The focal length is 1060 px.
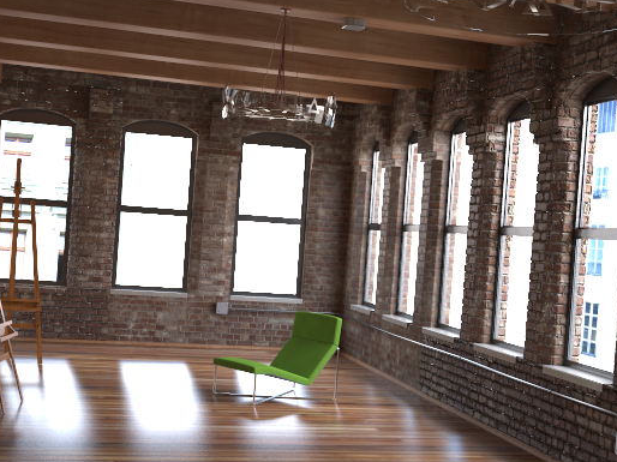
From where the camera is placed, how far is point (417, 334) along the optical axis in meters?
10.9

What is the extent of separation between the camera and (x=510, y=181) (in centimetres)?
926

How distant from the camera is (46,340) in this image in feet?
43.9

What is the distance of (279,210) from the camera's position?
14.2 meters

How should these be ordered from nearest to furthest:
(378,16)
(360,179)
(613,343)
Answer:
1. (613,343)
2. (378,16)
3. (360,179)

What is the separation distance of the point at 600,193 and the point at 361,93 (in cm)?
503

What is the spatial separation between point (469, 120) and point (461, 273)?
1.56 m

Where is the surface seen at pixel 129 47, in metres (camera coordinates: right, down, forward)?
(-1.67, -1.72, 10.23)

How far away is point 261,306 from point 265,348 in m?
0.55

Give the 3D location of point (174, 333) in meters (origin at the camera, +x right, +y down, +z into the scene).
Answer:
(-1.69, 1.30, 13.72)

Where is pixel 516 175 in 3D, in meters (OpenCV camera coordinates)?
(1.81, -0.48, 9.14)

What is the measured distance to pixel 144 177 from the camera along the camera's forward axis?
13799 mm

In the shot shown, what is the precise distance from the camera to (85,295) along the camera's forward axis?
1348 cm

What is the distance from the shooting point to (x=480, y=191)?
31.0 feet

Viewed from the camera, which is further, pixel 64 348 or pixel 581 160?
pixel 64 348

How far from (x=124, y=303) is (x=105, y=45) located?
4.32 metres

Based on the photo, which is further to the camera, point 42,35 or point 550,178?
point 42,35

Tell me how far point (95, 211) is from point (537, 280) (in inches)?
274

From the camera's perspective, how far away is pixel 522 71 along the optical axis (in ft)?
26.7

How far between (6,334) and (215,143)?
5377 mm

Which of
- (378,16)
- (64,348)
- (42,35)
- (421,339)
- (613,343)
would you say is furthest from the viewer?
(64,348)

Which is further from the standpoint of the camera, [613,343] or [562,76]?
[562,76]

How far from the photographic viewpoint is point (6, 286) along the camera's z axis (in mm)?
13291
